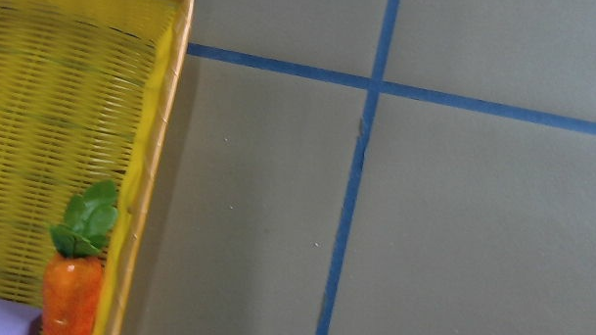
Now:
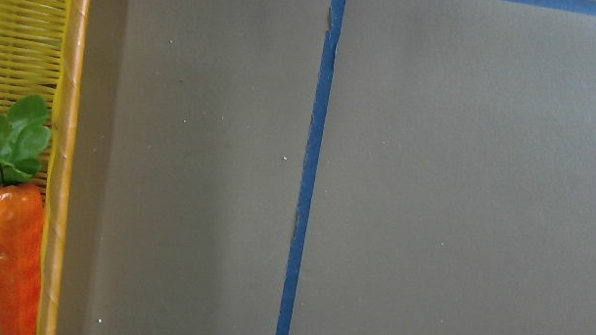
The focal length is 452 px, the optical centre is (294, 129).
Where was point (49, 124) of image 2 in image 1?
[116, 205]
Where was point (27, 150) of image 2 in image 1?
[96, 227]
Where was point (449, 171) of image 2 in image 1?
[464, 265]
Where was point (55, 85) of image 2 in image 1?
[124, 172]
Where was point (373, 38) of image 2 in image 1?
[397, 145]
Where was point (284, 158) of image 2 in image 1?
[315, 244]
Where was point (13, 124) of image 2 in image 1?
[86, 204]
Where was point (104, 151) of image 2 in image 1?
[159, 230]
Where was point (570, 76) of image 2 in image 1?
[570, 186]
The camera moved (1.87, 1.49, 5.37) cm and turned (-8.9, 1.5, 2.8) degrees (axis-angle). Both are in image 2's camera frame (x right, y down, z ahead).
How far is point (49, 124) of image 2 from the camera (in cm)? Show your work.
Match in image 1: (116, 205)
Lens distortion: small
With the camera's turn undone = (116, 205) rotated by (8.9, -1.5, -2.8) degrees = (107, 143)
Disparity in x = 107 - 49 = 58 px
Pixels from centre = 107 - 294 = -187 px
Depth = (focal length · move right - pixels from centre · move ahead) / disparity = (452 · 1.87 - (-187) · 5.37) / 58 = (845.24 - (-1004.19)) / 58 = 1849.43 / 58 = 31.9 cm
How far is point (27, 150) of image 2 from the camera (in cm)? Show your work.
Match in image 1: (96, 227)
Lens distortion: small
With the camera's turn undone = (96, 227) rotated by (8.9, -1.5, -2.8) degrees = (90, 166)
Disparity in x = 90 - 27 = 63 px
Pixels from centre = 90 - 294 = -204 px
Depth = (focal length · move right - pixels from centre · move ahead) / disparity = (452 · 1.87 - (-204) · 5.37) / 63 = (845.24 - (-1095.48)) / 63 = 1940.72 / 63 = 30.8 cm
